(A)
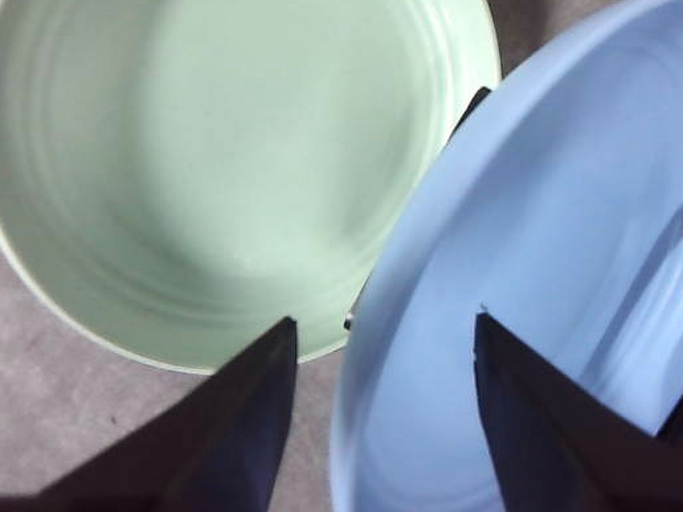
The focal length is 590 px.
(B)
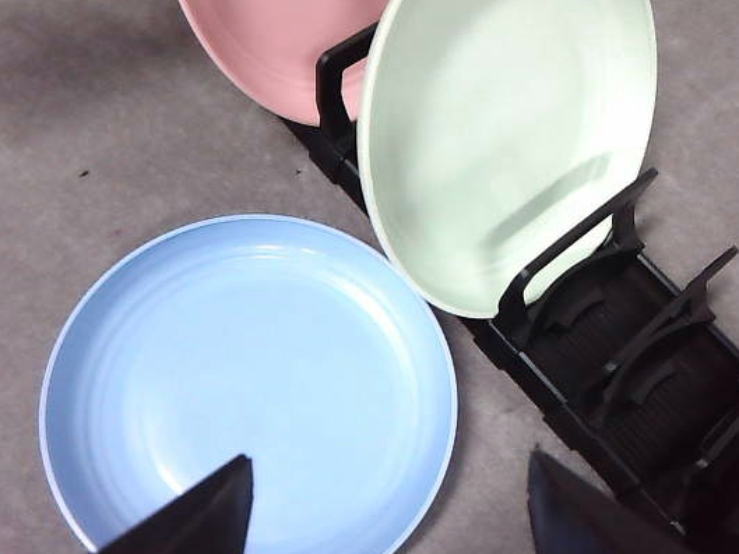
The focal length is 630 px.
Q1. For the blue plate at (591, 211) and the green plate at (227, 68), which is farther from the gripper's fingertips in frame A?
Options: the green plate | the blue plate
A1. the green plate

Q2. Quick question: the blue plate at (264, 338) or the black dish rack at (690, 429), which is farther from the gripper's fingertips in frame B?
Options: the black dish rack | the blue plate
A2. the black dish rack

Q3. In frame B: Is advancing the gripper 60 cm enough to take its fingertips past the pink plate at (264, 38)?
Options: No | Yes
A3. Yes

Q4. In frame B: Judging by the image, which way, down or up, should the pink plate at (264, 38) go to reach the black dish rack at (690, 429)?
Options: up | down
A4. down

